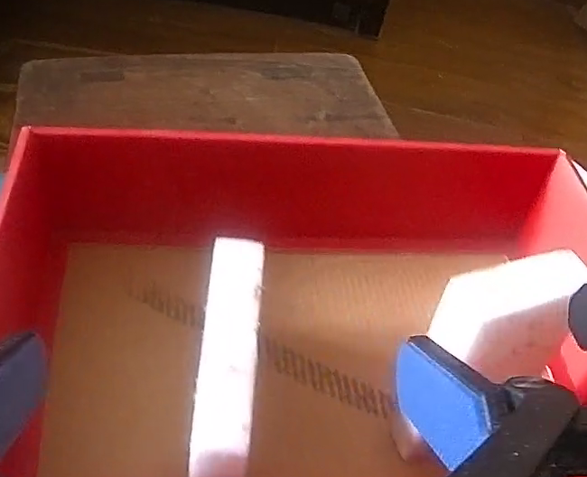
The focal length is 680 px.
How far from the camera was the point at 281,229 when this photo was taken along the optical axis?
13.90 inches

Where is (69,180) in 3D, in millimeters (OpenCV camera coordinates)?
(-109, -28, 314)

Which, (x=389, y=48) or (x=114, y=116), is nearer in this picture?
(x=114, y=116)

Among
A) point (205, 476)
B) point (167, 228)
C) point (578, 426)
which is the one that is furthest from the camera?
point (167, 228)

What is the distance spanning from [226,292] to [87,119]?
23.8 centimetres

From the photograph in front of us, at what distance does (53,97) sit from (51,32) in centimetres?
59.0

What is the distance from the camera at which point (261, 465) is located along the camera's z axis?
0.272 m

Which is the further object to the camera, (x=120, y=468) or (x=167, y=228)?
(x=167, y=228)

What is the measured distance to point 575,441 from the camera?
0.093 m

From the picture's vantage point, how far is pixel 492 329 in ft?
0.738

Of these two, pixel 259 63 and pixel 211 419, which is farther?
pixel 259 63

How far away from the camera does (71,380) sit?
0.940 ft

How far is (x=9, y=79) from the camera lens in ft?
2.844

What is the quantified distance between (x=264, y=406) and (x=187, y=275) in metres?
0.081

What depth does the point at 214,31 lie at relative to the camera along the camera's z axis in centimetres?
101.5

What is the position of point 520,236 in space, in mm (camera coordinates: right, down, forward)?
(132, 0, 377)

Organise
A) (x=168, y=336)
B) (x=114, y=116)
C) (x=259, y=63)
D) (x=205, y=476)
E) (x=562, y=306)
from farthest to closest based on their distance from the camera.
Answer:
1. (x=259, y=63)
2. (x=114, y=116)
3. (x=168, y=336)
4. (x=562, y=306)
5. (x=205, y=476)

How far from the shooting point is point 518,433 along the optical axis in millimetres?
85

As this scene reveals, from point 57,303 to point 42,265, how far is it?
20 mm

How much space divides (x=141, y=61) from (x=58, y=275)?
234 millimetres

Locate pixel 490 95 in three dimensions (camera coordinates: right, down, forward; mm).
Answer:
(312, -219, 1009)

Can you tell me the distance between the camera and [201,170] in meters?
0.321

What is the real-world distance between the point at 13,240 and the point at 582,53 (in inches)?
46.45
